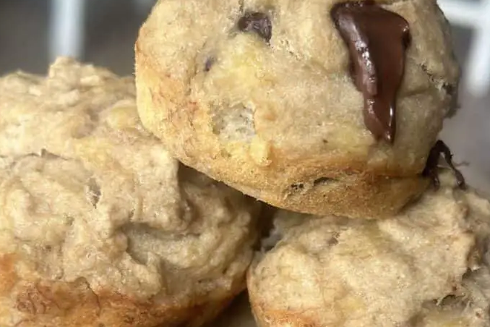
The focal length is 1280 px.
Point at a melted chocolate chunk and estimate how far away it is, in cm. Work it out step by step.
Location: (375, 59)
Opposite edges: (364, 0), (389, 142)
Apparent size = sqrt((389 - 364)^2 + (142 - 0)^2) = 144 px
Actual size: about 2.6 cm
Depth = focal length * actual size / apparent size = 1280 * 2.6 / 144 = 23.1 cm
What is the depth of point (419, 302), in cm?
23.6
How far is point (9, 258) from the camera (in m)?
0.237
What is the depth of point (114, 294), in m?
0.243
